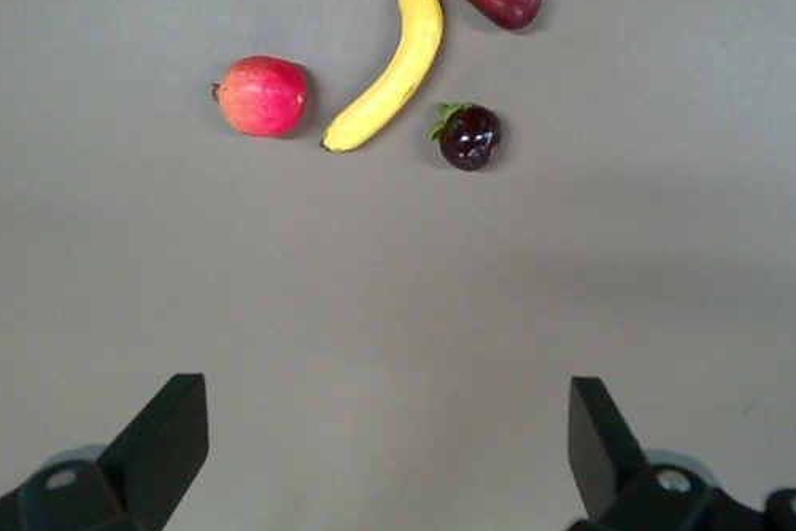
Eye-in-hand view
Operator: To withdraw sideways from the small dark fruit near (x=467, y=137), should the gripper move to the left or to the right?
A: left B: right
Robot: A
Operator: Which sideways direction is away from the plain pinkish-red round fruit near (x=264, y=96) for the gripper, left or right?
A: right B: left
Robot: A
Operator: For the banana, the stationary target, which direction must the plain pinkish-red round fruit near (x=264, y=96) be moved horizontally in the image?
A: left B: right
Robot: B
